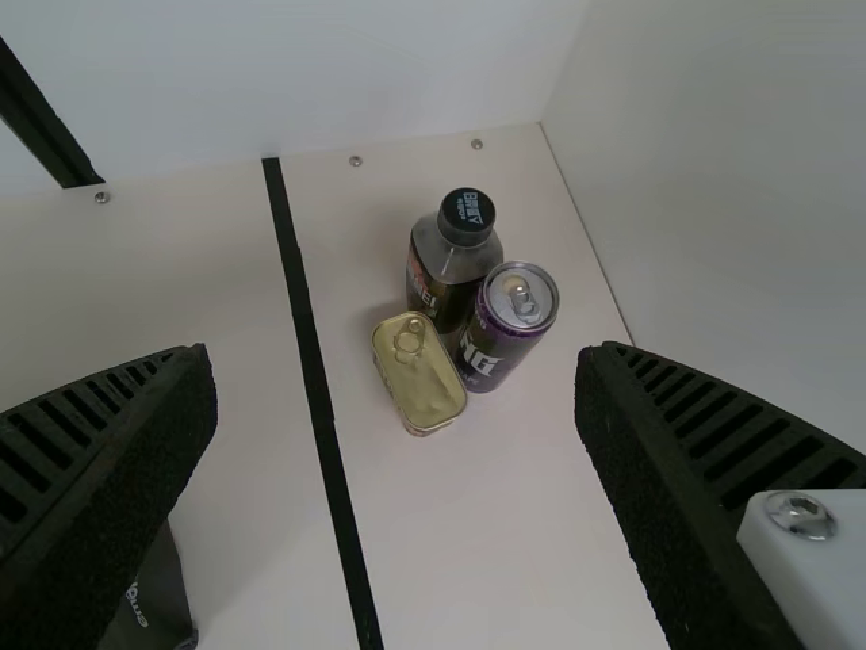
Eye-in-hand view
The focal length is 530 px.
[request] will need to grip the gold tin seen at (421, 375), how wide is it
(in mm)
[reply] 59 mm
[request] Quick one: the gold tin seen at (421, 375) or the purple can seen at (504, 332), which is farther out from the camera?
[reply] the gold tin
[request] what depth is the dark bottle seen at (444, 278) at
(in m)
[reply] 0.405 m
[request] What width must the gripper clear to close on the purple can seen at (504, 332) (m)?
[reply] 0.054 m
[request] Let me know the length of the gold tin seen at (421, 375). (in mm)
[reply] 103 mm
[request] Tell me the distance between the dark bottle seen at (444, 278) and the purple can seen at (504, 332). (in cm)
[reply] 6.9 cm
